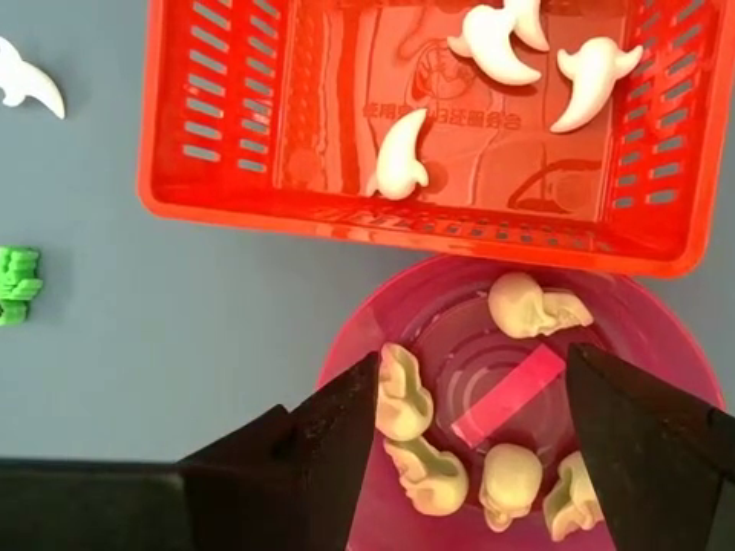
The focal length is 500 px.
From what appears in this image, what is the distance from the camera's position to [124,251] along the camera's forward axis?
21.8 cm

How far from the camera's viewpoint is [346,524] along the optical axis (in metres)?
0.080

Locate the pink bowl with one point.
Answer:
[640, 331]

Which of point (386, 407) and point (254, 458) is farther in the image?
point (386, 407)

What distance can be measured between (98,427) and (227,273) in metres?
0.094

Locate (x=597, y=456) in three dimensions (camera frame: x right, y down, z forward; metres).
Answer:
(0.041, 0.032, 0.084)

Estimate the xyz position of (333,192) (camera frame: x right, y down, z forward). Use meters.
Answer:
(-0.012, -0.031, 0.189)

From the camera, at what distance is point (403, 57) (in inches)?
7.04

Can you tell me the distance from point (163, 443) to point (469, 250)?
16.7 cm

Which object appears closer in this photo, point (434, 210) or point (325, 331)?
point (434, 210)

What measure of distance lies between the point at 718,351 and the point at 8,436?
0.983 ft

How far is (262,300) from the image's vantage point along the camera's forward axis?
0.202 m

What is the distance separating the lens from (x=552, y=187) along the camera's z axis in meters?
0.168

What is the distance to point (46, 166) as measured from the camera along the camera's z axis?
0.225 m

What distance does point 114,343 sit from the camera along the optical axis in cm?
22.2

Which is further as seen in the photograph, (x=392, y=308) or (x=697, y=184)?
(x=392, y=308)

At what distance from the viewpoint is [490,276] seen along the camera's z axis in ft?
0.564

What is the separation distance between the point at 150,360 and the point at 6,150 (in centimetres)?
11.2
